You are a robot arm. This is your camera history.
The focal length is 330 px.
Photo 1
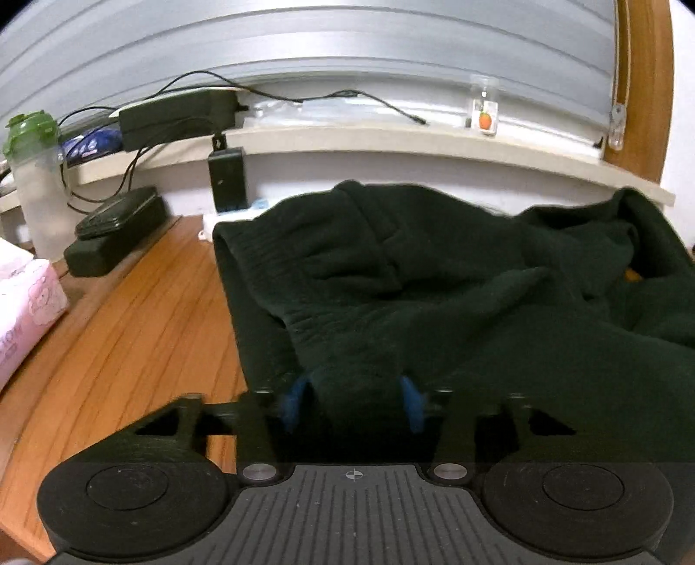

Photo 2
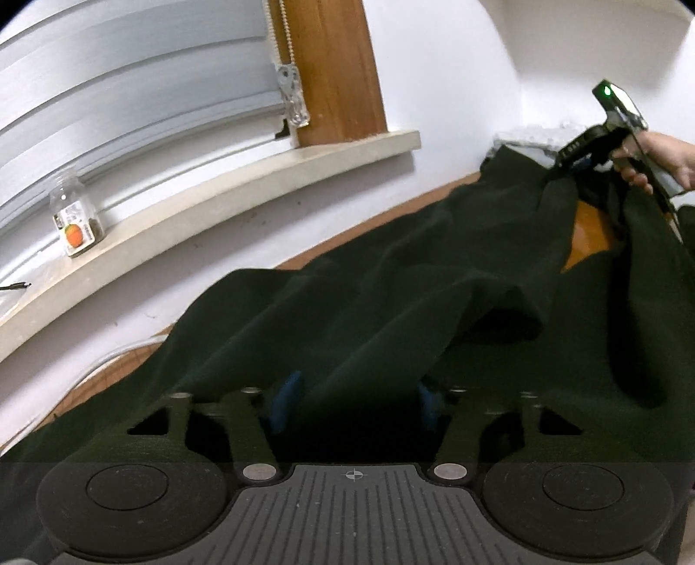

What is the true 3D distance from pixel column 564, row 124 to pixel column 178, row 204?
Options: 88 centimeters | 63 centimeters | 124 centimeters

88 centimeters

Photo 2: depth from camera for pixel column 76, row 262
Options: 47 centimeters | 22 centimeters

22 centimeters

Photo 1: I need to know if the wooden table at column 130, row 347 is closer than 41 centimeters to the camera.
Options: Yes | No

Yes

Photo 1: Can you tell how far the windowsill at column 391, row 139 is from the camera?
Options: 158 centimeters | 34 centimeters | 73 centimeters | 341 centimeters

34 centimeters

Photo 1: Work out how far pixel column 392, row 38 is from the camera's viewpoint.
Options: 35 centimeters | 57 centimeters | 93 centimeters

35 centimeters

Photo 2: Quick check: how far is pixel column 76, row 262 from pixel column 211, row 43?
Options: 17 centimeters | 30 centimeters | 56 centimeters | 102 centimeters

30 centimeters

